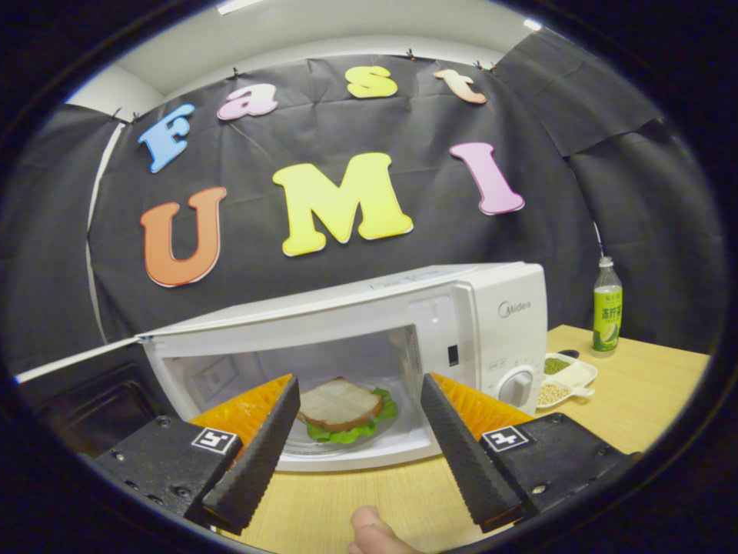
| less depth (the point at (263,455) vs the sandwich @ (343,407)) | point at (263,455) |
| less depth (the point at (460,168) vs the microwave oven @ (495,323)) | microwave oven @ (495,323) |
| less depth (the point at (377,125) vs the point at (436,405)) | point at (436,405) |
